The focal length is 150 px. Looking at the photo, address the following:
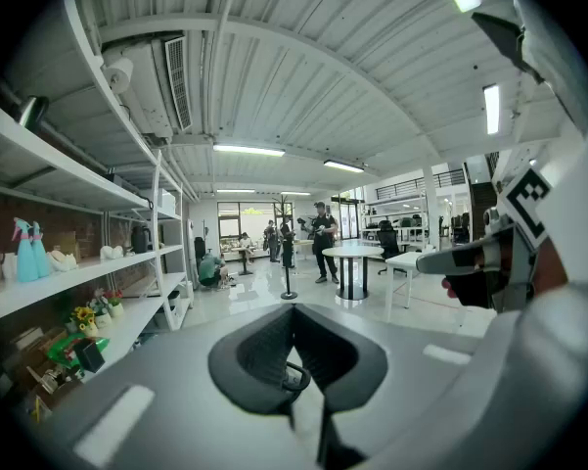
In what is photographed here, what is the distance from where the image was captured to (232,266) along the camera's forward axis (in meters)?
4.787

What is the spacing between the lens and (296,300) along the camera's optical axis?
7.260 feet

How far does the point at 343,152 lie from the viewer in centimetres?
306.5

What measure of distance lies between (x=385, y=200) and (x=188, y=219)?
16.865 feet

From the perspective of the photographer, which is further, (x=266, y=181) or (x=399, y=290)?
(x=266, y=181)

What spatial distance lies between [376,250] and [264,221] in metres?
4.368

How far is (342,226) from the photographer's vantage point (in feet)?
18.869

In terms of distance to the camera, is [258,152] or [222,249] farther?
[222,249]

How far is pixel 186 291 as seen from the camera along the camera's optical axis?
73.77 inches

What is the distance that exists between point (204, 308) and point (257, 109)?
301.8 cm

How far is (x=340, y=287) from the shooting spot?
2.423 m

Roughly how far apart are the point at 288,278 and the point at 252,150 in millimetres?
2152

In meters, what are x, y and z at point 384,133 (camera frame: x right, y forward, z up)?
(1.706, 2.253, 1.947)

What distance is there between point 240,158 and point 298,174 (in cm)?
191.0

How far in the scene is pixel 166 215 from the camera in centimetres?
145.1

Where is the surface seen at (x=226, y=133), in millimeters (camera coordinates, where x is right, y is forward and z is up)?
(-1156, 2137, 1739)

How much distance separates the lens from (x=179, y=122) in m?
1.308

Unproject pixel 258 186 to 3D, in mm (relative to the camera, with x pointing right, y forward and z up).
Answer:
(-1224, 4950, 1687)

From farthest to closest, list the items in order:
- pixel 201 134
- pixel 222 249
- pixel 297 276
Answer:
pixel 222 249 > pixel 297 276 > pixel 201 134

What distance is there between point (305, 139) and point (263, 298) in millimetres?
2996

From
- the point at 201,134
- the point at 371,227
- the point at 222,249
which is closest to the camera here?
the point at 201,134

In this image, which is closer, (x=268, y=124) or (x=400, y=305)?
(x=400, y=305)

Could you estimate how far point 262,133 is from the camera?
2301 millimetres
